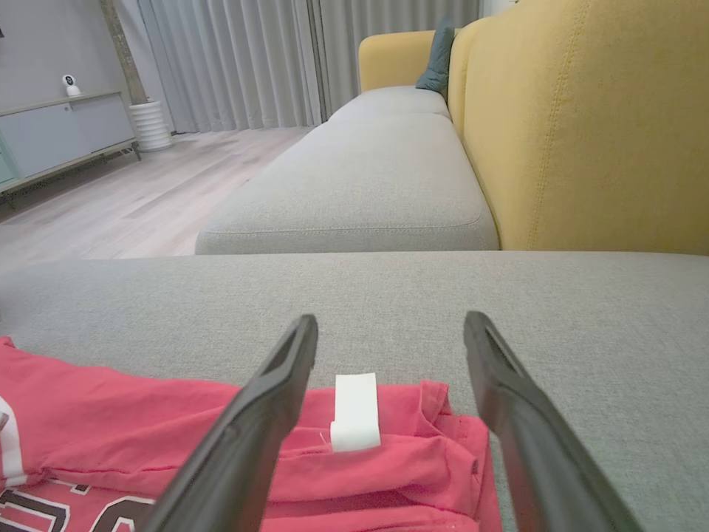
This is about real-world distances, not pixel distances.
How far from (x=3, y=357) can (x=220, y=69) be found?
4.072m

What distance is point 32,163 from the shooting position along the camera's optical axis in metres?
2.238

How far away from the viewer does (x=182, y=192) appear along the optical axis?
7.139 ft

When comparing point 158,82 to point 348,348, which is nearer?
point 348,348

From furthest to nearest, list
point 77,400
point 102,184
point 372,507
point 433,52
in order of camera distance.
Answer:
1. point 102,184
2. point 433,52
3. point 77,400
4. point 372,507

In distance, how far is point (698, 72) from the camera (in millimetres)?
390

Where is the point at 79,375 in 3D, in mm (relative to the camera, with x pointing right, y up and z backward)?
(-207, -83, -280)

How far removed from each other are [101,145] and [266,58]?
5.598ft

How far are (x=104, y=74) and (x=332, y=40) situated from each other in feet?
6.269

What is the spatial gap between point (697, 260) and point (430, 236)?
1.183 ft

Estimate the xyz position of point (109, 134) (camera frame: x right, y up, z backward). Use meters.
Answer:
(-1.760, 0.941, -2.802)

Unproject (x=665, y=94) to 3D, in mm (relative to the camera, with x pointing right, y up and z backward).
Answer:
(369, 206, -407)

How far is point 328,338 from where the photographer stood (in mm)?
306

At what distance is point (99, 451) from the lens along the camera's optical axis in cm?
22.1

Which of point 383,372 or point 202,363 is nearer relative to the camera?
point 383,372

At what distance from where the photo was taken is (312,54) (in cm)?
348.1

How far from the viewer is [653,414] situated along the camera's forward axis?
0.209m

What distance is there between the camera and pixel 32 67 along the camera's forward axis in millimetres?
2587

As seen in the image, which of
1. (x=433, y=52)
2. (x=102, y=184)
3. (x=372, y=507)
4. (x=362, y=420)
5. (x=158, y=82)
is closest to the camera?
(x=372, y=507)

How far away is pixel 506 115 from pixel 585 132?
0.219 meters

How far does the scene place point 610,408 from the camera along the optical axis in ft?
0.711

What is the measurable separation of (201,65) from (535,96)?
4061 millimetres

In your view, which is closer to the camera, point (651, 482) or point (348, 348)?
point (651, 482)
